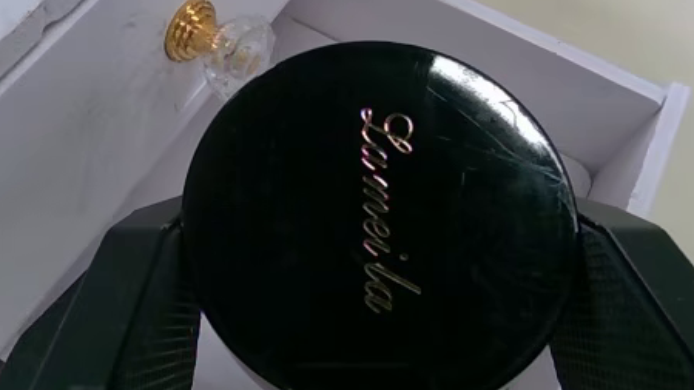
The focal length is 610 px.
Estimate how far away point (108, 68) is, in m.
0.10
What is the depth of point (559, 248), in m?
0.07
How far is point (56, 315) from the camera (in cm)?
6.4
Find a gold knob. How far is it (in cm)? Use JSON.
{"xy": [192, 33], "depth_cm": 11.5}
